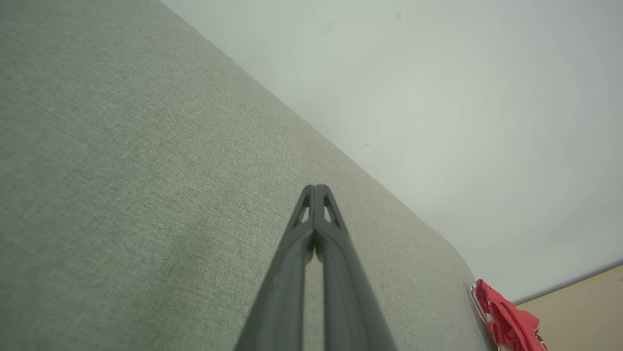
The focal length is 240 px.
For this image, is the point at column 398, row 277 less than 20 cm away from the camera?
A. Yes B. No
B.
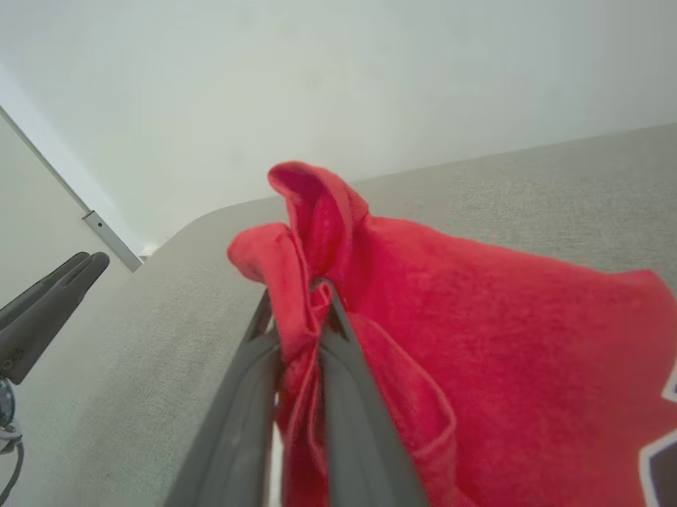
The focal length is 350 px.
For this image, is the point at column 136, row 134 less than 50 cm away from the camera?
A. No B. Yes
A.
